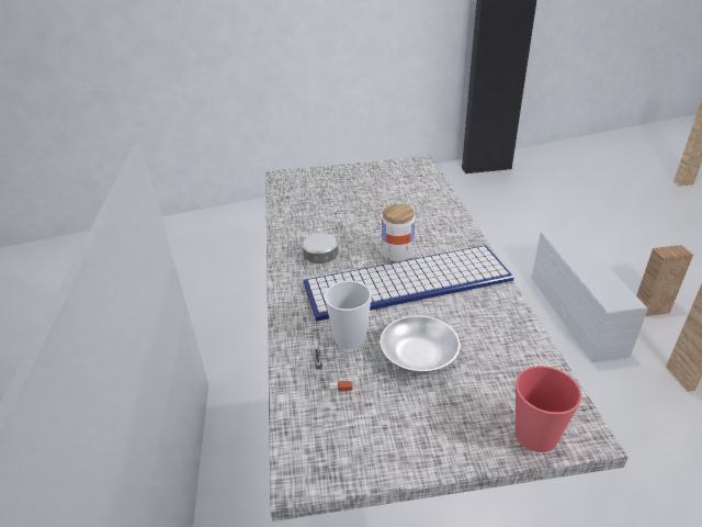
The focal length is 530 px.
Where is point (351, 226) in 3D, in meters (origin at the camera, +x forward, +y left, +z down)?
(1.344, -0.001, -0.094)

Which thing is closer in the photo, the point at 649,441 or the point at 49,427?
the point at 49,427

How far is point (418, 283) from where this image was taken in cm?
111.1

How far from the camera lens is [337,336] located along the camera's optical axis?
0.97m

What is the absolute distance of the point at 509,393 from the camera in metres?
0.88

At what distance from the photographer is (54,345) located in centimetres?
89.0

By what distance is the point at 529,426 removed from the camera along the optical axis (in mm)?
760

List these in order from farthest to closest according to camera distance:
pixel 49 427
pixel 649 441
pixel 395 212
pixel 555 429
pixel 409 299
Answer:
1. pixel 649 441
2. pixel 395 212
3. pixel 409 299
4. pixel 49 427
5. pixel 555 429

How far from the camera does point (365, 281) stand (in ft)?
3.69

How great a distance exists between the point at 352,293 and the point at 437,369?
0.692 ft

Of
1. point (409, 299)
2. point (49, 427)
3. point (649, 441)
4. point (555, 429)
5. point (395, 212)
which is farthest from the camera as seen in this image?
point (649, 441)

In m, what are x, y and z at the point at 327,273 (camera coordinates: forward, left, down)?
(1.181, 0.053, 0.023)

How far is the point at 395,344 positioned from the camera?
979 millimetres

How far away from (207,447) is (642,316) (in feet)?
5.57

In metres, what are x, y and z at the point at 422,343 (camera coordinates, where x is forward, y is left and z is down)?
(0.984, -0.134, 0.148)

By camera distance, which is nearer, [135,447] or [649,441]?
[135,447]

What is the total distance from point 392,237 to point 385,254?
0.05 metres

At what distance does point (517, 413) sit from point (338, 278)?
488mm

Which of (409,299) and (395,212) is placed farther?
(395,212)

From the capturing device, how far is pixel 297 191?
4.968 ft

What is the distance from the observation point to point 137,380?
128.6cm

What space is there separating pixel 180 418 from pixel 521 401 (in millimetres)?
1216

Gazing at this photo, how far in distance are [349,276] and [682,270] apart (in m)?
1.77
